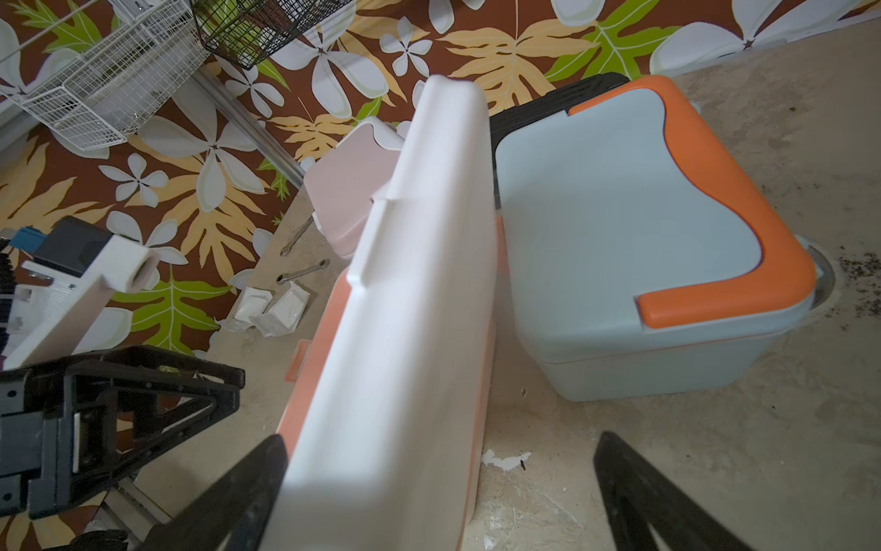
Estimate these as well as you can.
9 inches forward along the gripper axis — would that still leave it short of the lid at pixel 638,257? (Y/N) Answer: N
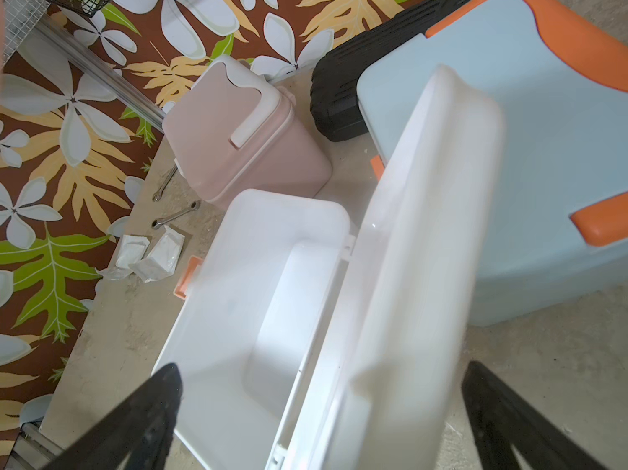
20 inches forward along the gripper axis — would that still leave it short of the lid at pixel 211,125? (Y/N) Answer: N
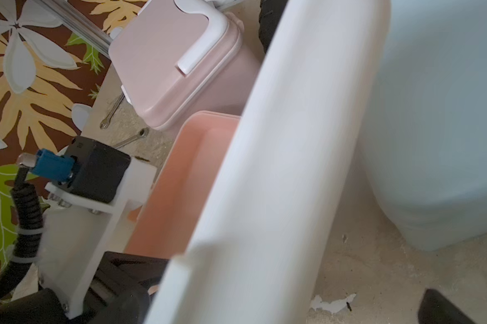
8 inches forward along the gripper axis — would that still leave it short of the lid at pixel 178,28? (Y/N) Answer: Y
